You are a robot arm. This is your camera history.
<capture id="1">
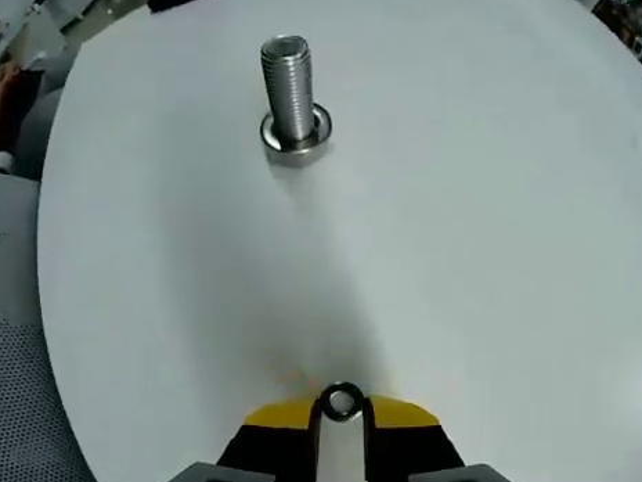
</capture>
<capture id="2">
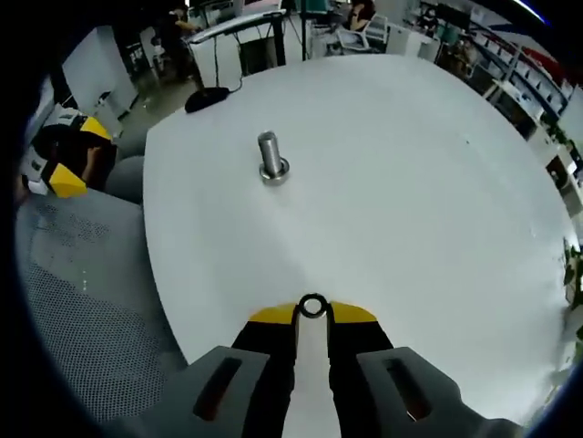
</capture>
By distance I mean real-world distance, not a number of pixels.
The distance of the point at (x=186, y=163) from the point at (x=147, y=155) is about 0.151m.
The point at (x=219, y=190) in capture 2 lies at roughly 0.235m from the camera.
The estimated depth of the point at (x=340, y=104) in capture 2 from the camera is 0.310m.
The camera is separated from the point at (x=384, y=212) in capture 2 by 0.211m.
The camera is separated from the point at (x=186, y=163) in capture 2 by 0.263m.
